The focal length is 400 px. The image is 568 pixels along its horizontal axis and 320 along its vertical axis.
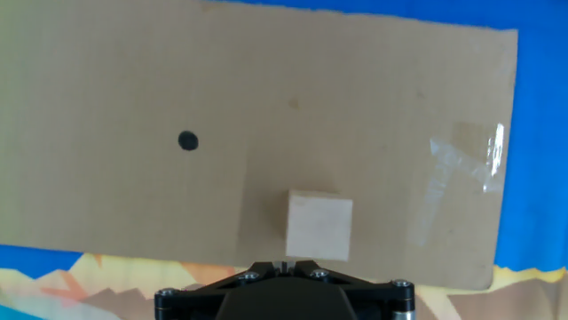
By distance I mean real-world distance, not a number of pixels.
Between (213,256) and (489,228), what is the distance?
0.309m

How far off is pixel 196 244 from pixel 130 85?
188 millimetres

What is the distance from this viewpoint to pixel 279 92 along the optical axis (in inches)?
17.31

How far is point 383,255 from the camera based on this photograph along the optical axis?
448 mm

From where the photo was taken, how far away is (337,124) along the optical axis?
1.449 feet

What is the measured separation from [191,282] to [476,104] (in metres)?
0.372

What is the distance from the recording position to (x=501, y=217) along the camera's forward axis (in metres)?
0.450

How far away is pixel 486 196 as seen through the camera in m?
0.447

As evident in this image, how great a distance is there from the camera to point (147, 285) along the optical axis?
448mm

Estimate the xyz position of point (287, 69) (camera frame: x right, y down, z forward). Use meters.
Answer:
(0.001, -0.105, 0.439)

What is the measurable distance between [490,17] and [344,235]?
0.959ft

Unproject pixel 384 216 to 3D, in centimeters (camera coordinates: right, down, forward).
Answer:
(10.8, 5.6, 44.6)

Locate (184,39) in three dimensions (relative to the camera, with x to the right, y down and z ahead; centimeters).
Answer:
(-11.2, -13.7, 43.7)

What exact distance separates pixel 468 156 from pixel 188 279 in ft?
1.112

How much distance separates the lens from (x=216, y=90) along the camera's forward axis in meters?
0.439

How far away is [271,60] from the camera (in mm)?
439

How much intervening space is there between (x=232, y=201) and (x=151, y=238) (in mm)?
99

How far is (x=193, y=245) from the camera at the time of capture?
44.5cm
